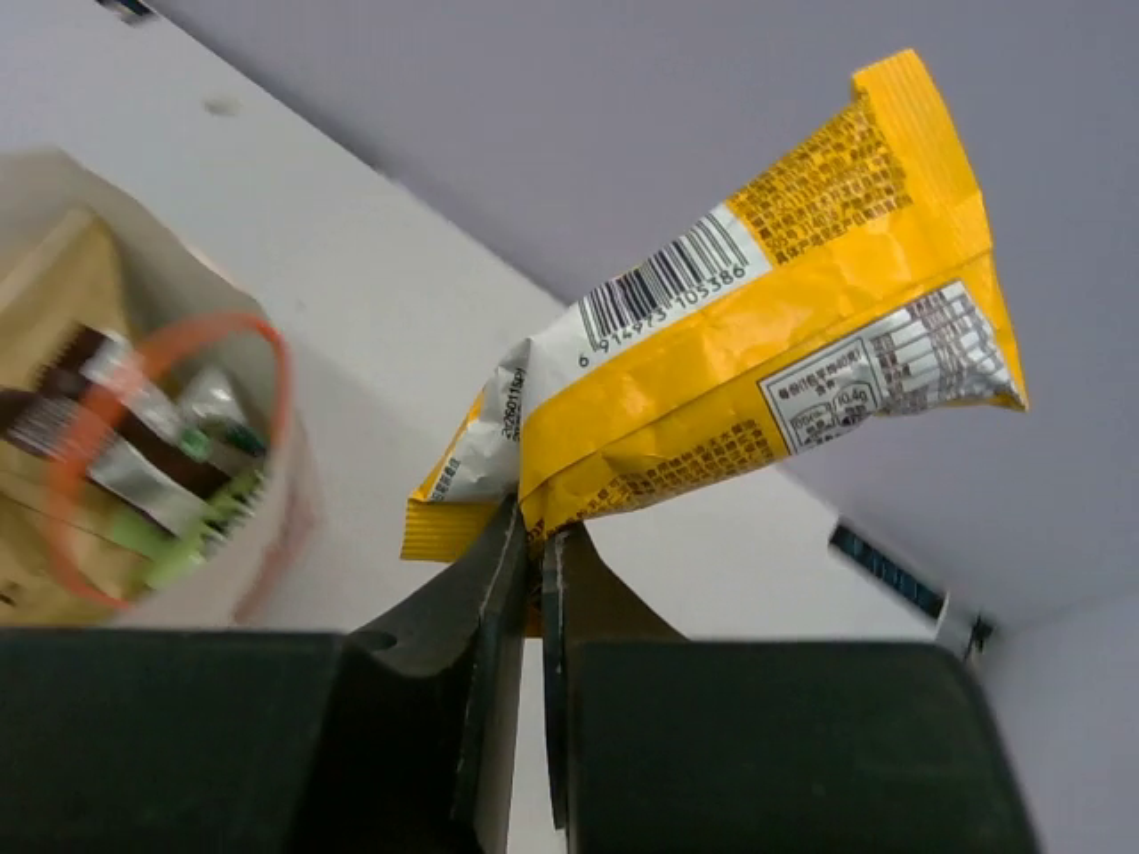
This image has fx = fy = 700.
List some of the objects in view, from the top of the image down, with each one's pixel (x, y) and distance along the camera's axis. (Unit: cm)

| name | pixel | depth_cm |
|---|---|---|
| brown snack packet | [168, 474] | 30.2 |
| green snack packet | [232, 506] | 31.8 |

